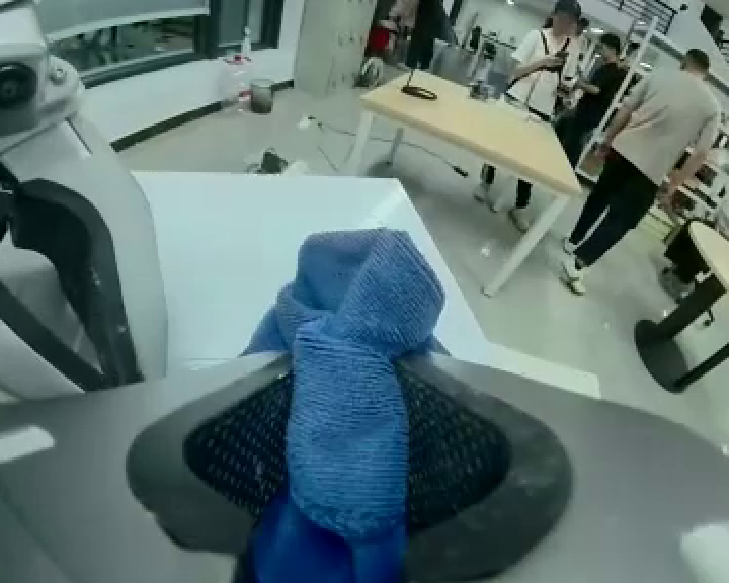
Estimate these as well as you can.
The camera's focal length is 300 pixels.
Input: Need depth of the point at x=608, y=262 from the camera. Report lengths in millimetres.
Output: 2135
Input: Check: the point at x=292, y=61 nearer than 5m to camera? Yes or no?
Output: yes
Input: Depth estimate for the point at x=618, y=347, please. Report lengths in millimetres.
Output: 1644
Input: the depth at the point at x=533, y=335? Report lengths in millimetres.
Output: 1575
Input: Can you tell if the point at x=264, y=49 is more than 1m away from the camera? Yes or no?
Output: yes
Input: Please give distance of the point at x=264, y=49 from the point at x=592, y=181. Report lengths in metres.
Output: 3.852
